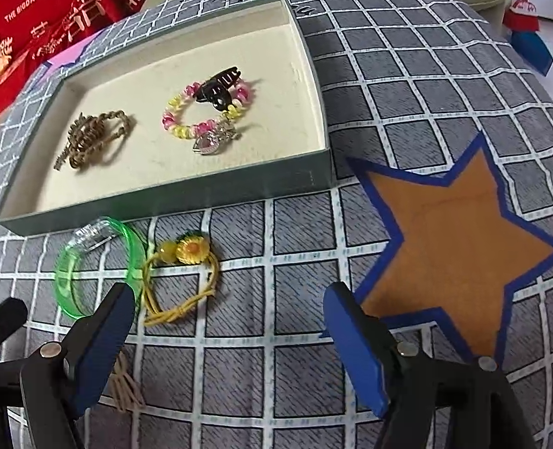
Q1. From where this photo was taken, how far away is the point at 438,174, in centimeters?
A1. 16.7 centimeters

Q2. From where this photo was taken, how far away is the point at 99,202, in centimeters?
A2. 17.1 centimeters

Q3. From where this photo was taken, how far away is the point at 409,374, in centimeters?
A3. 6.9 centimeters

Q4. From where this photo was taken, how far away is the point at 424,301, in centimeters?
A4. 13.9 centimeters

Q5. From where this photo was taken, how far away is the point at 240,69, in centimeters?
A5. 24.5 centimeters

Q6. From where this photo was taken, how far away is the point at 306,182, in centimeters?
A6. 17.0 centimeters

